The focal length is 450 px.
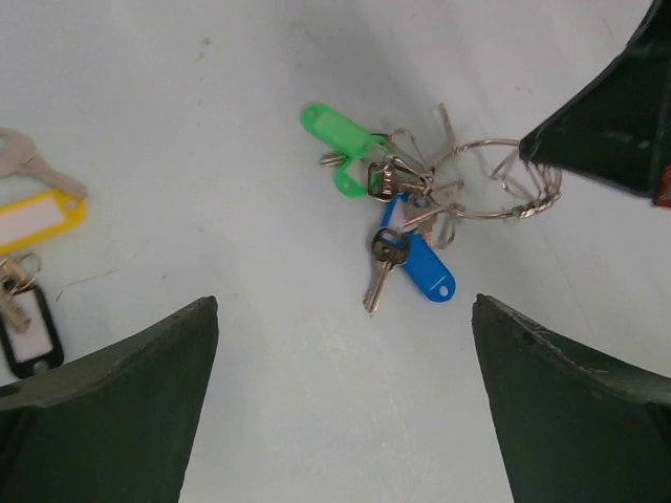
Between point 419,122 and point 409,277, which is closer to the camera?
point 409,277

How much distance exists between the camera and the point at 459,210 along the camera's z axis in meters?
0.31

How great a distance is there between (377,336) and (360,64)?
0.18 m

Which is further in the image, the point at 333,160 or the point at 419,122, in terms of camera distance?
the point at 419,122

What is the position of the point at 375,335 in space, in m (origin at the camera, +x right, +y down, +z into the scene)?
(0.024, 0.050, 0.268)

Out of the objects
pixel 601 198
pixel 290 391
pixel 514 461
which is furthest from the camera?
pixel 601 198

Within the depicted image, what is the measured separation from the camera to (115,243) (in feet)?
0.76

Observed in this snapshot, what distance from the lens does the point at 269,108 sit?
0.914 feet

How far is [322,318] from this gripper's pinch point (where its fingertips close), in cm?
11.2

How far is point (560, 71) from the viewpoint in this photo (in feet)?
1.24

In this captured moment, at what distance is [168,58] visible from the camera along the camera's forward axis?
26.4cm

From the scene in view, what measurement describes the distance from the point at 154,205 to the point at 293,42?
5.57 inches

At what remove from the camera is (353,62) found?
308 millimetres

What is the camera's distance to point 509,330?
0.12m

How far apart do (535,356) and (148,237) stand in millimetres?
202

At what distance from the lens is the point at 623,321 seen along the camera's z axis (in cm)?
33.8

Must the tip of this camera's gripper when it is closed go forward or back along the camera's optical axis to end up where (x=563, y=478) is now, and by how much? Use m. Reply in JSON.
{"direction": "back", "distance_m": 0.063}

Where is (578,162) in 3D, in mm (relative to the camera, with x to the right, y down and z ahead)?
(127, -46, 231)

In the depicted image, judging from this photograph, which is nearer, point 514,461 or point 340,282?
point 514,461

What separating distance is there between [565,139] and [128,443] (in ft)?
0.78

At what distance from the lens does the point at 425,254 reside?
0.28 m

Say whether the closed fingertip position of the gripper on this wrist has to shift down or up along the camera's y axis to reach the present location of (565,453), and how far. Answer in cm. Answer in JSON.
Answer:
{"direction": "down", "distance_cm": 2.0}

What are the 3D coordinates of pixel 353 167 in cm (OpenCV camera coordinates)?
(1.2, -5.4, 28.7)

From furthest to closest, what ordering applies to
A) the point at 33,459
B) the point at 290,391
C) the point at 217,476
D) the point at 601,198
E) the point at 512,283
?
the point at 601,198 > the point at 512,283 > the point at 290,391 > the point at 217,476 > the point at 33,459

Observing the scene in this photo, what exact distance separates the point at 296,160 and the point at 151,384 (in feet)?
0.64

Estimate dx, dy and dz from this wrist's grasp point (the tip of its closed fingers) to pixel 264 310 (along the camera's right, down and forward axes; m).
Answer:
(-0.042, 0.013, 0.100)

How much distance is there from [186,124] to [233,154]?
0.101ft
